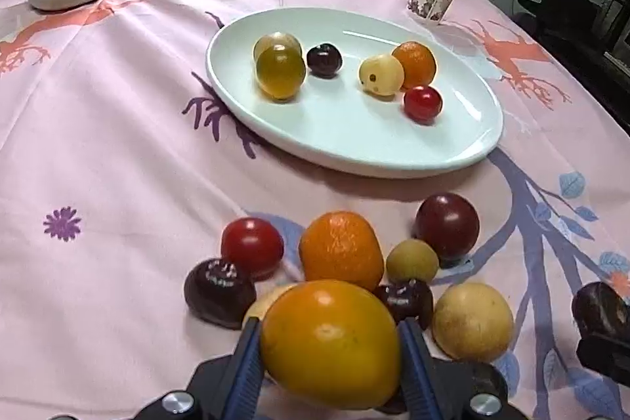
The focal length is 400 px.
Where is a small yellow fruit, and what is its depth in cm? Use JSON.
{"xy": [474, 315], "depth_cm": 18.9}
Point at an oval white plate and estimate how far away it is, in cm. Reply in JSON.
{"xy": [335, 126], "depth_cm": 30.4}
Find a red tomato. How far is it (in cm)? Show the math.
Pixel: (251, 241)
Edges: (226, 226), (279, 262)
Size in the image = sqrt((279 - 226)^2 + (262 - 226)^2) = 64 px
True size ≈ 3.3 cm
Depth = focal length * true size / size in the image = 400 * 3.3 / 64 = 20.6 cm
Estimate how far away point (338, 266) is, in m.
0.190
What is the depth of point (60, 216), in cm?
20.7
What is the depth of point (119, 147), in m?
0.252
